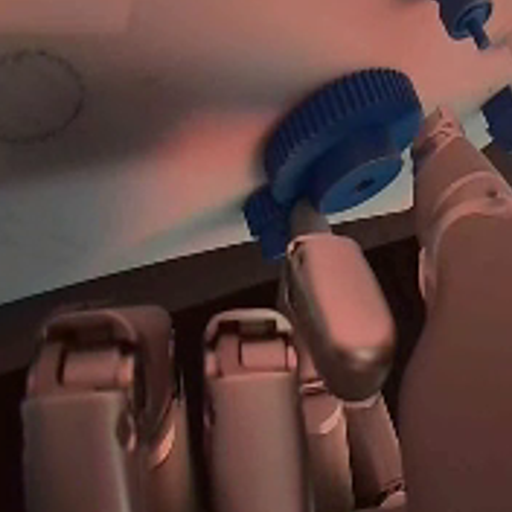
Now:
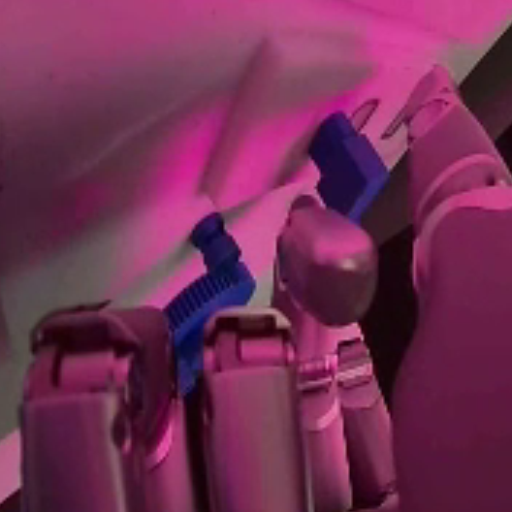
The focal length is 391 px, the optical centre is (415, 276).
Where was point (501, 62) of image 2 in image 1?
out of view
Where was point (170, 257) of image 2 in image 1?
out of view
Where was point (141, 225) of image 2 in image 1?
out of view
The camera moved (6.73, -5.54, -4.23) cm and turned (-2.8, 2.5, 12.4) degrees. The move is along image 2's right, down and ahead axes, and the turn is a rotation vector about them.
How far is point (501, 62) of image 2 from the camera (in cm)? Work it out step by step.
In image 1: out of view, so can't triangulate
Estimated depth: about 26.5 cm
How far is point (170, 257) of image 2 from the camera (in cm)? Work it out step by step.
In image 1: out of view, so can't triangulate
Estimated depth: about 12.6 cm
